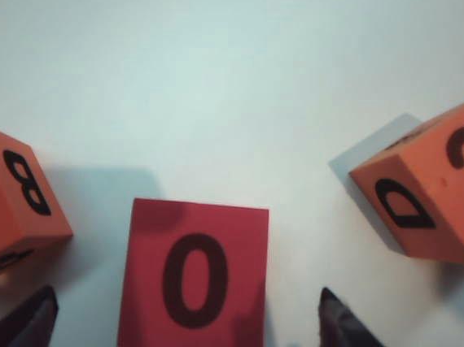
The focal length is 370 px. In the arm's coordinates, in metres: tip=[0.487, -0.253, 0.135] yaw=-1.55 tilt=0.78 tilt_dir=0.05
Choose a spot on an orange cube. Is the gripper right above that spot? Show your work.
Orange cube: pixel (418, 184)
Where the gripper would land: (196, 288)
Error right in the image ≈ 0.083 m
Error up in the image ≈ 0.039 m
Image right, in the arm's axes = (cos(yaw), sin(yaw)) = (cos(-1.55), sin(-1.55)) = (0.021, -1.000)
Image up, in the arm's axes = (-sin(yaw), cos(yaw)) = (1.000, 0.021)
Move = error right · image right + error up · image up = 0.083 · (0.021, -1.000) + 0.039 · (1.000, 0.021) = (0.041, -0.082) m
Goal = tip + move = (0.487, -0.253) + (0.041, -0.082) = (0.528, -0.335) m
Distance to move = √(0.041² + (-0.082)²) = 0.092 m
Lined up (within 0.02 m)? 0.092 ≥ 0.02, so no
